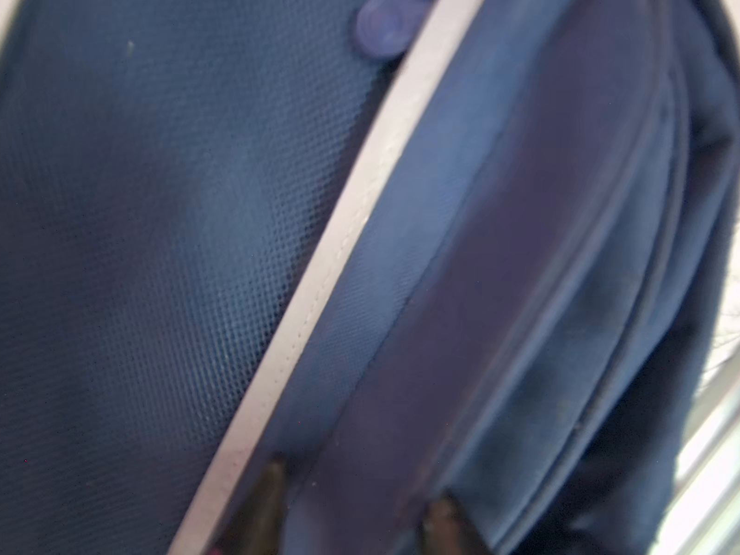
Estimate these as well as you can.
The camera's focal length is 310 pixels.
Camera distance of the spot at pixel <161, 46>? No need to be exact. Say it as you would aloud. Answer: seven centimetres
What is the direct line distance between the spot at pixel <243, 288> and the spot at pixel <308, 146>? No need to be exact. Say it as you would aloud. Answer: four centimetres
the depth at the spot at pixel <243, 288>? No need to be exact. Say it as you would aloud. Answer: eight centimetres
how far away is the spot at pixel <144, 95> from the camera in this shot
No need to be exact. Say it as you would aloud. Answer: seven centimetres
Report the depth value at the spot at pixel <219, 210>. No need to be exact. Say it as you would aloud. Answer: eight centimetres
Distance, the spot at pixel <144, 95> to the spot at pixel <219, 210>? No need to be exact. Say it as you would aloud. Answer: three centimetres
